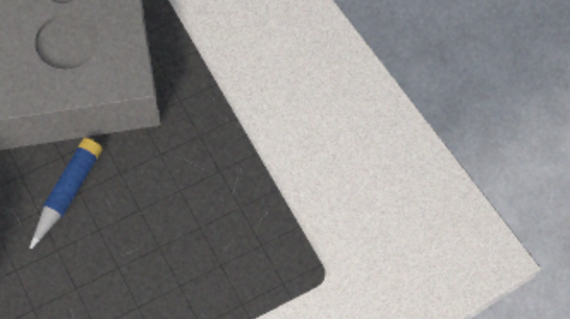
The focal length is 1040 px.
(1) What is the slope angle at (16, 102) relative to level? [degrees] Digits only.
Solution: 0
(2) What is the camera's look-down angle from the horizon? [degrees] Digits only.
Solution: 66
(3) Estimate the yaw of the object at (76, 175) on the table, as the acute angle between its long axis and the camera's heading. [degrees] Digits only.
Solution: 23
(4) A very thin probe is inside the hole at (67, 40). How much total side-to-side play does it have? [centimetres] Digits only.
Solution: 5
